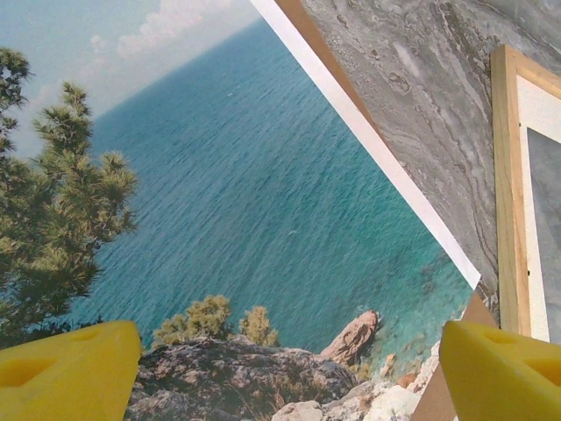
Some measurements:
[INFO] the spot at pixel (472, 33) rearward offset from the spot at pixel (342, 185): 10.3 cm
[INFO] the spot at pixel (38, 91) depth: 15.3 cm
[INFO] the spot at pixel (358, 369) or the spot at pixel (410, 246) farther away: the spot at pixel (410, 246)
